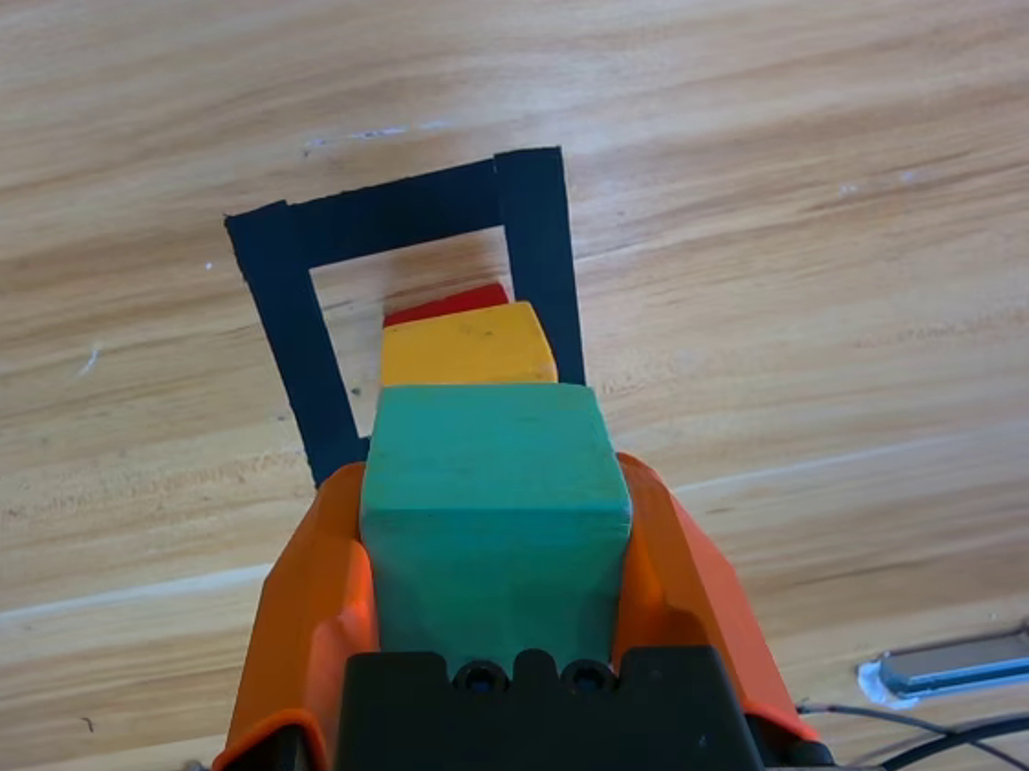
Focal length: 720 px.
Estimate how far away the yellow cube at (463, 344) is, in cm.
17.7
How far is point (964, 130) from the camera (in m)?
0.213
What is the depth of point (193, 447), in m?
0.257
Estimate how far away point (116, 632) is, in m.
0.299
